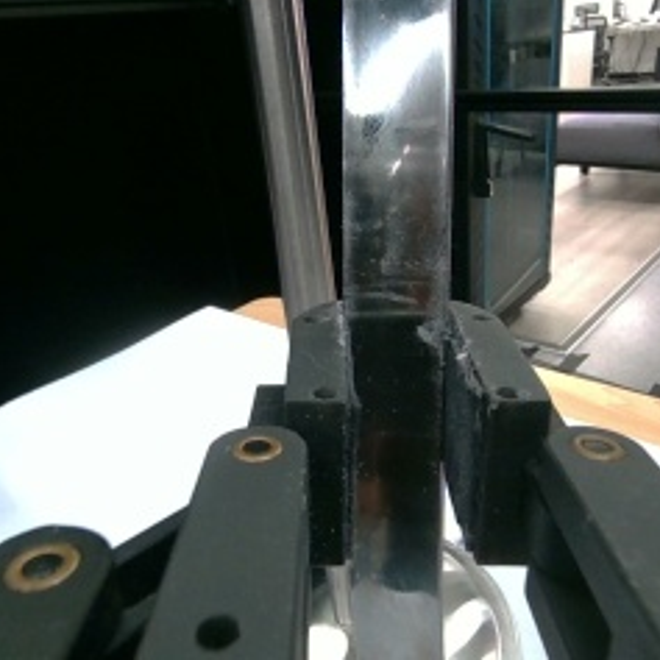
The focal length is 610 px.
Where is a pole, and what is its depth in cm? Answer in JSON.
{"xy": [291, 160], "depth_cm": 18.5}
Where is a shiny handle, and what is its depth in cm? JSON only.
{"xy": [396, 160], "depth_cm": 8.5}
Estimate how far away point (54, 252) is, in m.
1.118
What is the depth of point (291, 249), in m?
0.198
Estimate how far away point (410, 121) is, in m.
0.084
